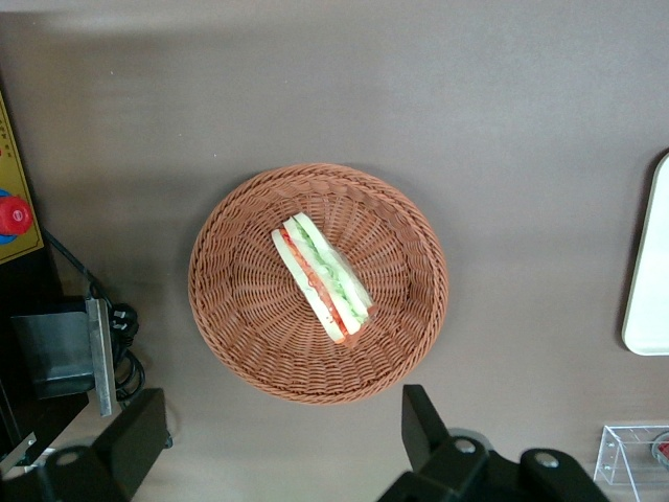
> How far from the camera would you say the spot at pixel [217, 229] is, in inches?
~17.3 in
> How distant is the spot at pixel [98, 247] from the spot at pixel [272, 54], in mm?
~314 mm
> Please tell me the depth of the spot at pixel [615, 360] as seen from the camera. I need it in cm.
~53.6 cm
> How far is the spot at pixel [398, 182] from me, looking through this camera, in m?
~0.468 m
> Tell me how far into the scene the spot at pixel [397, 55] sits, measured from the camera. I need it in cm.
~42.6 cm
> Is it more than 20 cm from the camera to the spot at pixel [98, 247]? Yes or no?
yes
